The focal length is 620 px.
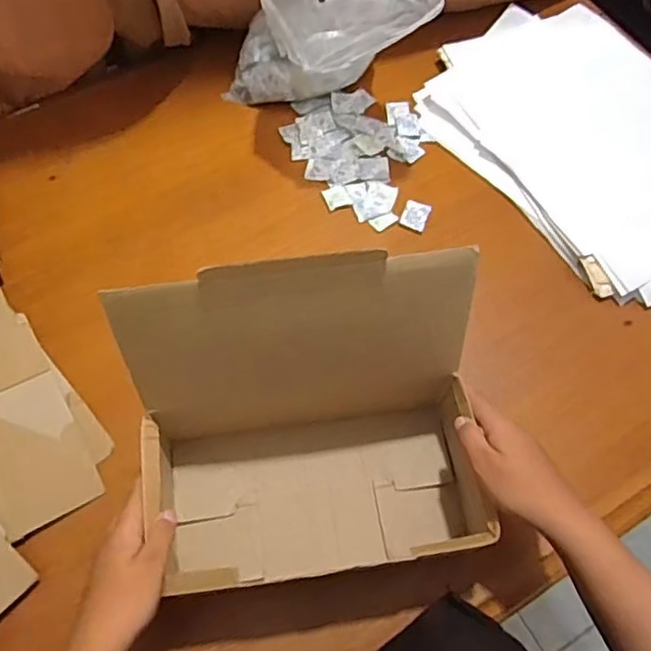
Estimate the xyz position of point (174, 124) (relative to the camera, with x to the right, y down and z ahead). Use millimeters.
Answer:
(-192, -256, 789)

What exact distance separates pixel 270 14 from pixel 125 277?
320 millimetres

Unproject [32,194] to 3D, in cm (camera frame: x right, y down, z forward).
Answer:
(-34.5, -15.4, 73.0)

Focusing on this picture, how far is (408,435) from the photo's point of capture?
61.4 centimetres

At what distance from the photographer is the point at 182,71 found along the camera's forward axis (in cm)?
83.8

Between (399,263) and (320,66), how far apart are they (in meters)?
0.27

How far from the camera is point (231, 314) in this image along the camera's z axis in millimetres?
447

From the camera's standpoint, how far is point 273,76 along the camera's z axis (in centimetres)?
75.5

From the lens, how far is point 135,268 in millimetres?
706

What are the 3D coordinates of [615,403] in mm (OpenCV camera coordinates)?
(300, 81, 639)

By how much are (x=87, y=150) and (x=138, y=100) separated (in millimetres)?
105

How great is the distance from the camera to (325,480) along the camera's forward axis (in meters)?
0.60

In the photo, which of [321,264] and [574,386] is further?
[574,386]

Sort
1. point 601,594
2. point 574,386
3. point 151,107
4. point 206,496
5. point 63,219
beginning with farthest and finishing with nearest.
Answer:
point 151,107 → point 63,219 → point 574,386 → point 206,496 → point 601,594

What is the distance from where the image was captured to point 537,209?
2.374 ft

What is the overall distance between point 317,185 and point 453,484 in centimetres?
37.7

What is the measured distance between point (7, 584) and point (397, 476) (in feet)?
1.17

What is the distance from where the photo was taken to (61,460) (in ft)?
1.94

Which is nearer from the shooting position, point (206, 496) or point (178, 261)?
point (206, 496)

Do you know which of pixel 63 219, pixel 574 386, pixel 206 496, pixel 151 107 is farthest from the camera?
pixel 151 107

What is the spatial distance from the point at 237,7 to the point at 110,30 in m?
0.16

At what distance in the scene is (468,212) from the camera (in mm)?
730

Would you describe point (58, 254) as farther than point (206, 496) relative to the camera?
Yes
